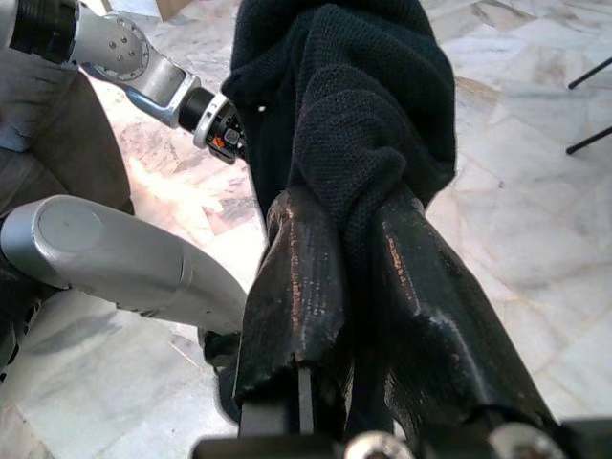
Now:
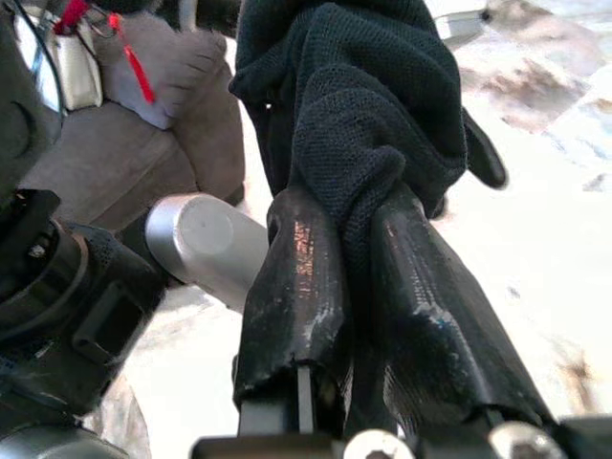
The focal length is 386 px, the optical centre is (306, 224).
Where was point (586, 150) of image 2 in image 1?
hidden
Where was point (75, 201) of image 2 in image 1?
out of view
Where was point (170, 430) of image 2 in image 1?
out of view
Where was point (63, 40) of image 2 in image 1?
out of view
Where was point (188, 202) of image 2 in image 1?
[45, 203]
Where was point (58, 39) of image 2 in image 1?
out of view
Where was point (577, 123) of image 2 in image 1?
hidden
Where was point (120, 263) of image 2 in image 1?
out of view
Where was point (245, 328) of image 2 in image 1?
on the gripper
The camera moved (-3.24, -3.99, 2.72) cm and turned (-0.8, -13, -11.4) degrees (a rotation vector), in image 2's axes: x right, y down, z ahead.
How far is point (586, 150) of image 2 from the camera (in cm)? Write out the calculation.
Same point in image 1: hidden, so can't triangulate
Depth: about 117.2 cm
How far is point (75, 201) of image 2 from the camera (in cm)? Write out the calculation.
Same point in image 1: out of view, so can't triangulate
Depth: about 74.0 cm
